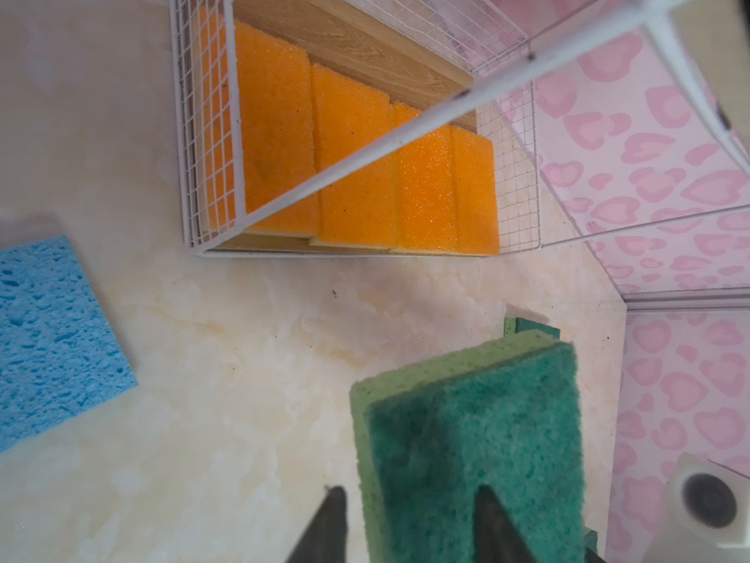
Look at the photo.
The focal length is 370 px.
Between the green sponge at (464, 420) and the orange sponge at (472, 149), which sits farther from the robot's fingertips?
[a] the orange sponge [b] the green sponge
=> [a]
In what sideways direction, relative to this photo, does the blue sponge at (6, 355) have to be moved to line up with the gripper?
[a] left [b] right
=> [b]
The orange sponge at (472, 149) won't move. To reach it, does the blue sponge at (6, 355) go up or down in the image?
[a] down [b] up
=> [b]
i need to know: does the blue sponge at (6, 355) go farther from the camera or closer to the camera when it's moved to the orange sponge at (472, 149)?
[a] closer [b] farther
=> [b]
